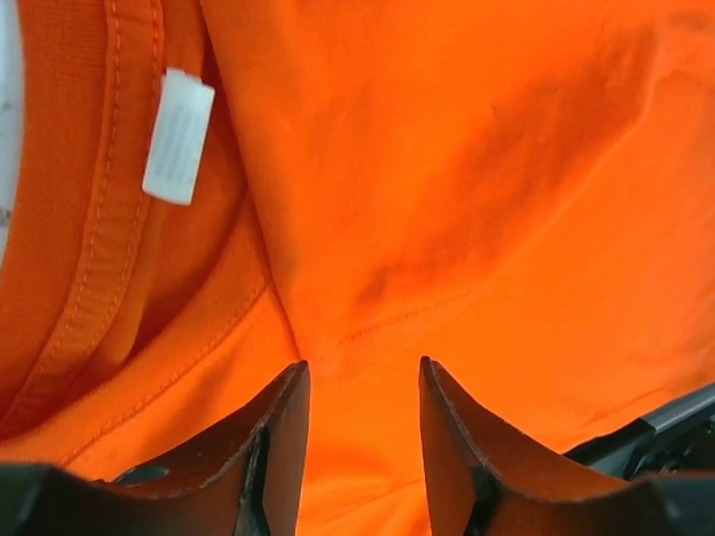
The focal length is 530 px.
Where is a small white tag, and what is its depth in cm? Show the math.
Location: (174, 159)
Edge pixels: (166, 200), (190, 77)
Span in the image = sqrt((190 - 166)^2 + (200 - 77)^2) = 125 px
Physical span: about 2.8 cm
Distance from the camera = focal length * physical span / span in the image = 530 * 2.8 / 125 = 11.9 cm
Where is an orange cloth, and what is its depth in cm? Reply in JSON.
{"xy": [515, 185], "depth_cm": 18.6}
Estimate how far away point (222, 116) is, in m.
0.133
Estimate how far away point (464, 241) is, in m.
0.189
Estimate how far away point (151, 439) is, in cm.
17.0
